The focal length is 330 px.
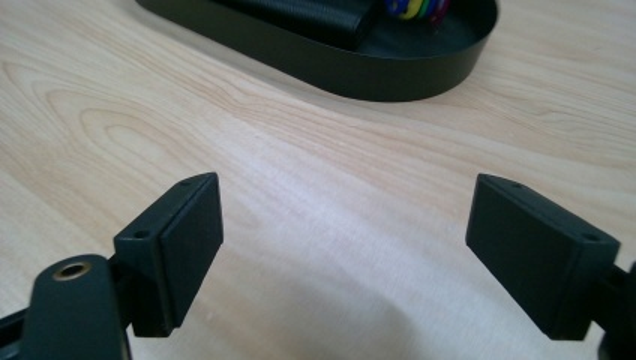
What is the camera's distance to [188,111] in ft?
0.599

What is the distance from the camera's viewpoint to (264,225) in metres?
0.144

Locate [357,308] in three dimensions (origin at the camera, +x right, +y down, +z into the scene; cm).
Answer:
(1.5, 4.9, 12.5)

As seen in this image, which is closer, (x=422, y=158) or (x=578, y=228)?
(x=578, y=228)

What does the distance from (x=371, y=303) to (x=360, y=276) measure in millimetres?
11

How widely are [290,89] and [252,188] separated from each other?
0.244 feet

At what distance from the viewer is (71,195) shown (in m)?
0.149

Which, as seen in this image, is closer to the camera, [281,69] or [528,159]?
[528,159]

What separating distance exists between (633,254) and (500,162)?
0.218ft

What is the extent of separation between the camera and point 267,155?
167 mm

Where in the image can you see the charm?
(416,8)

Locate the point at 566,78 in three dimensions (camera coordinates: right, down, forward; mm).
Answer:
(167, -68, 217)

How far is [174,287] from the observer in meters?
0.068

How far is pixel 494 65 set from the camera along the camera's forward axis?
22.2 centimetres

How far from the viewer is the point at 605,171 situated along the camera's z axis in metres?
0.171

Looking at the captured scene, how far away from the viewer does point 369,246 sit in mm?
140

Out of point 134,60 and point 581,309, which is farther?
point 134,60

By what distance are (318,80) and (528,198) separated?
5.51 inches
